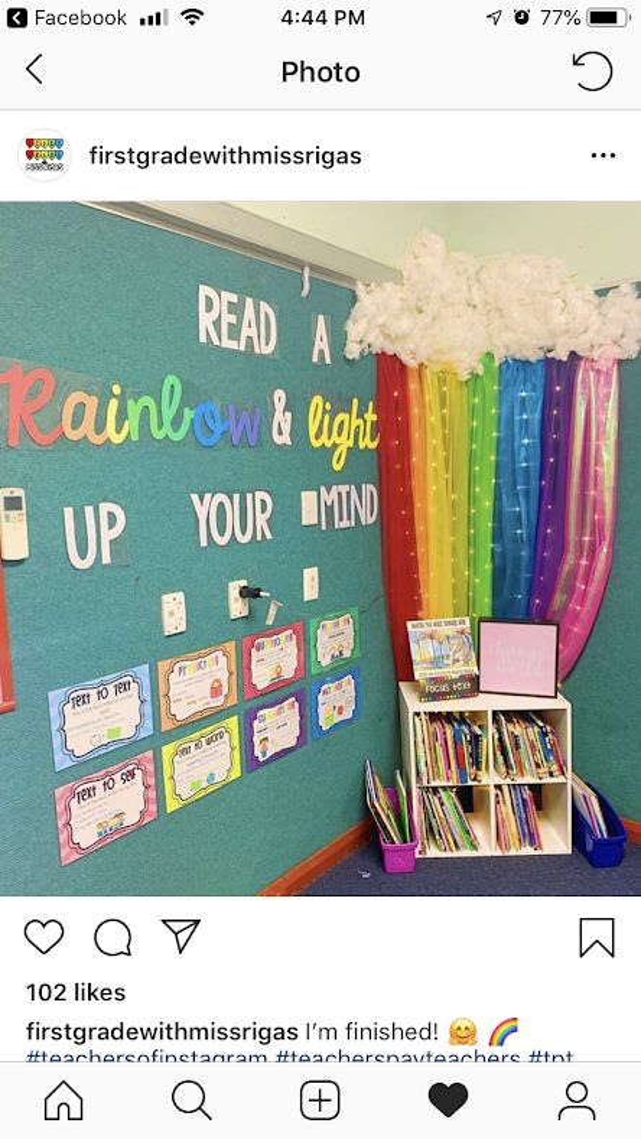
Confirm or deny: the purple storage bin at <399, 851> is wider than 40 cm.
No
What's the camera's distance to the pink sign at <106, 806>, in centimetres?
287.0
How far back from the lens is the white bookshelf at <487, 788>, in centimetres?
407.3
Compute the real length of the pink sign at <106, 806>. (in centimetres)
38.2
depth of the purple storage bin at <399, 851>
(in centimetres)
378.7
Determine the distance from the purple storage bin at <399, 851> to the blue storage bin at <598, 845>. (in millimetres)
850
